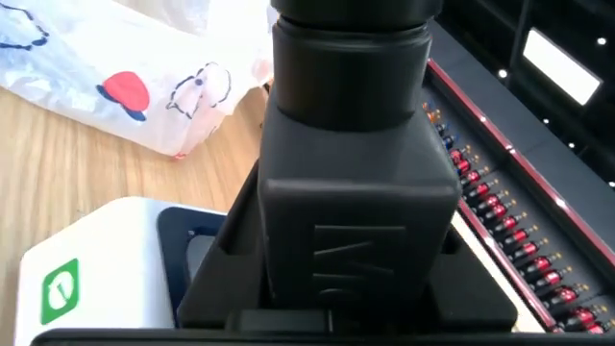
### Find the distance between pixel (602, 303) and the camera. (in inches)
Somewhere near 56.7 inches.

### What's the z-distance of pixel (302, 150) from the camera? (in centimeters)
6.0 centimeters.

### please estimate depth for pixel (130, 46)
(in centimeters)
Maybe 20.0 centimeters.

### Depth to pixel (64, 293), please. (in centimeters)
Pixel (64, 293) sits about 10.6 centimeters away.

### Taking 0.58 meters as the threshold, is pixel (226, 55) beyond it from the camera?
Nope.

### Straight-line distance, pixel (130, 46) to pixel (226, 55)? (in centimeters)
Roughly 7.0 centimeters.

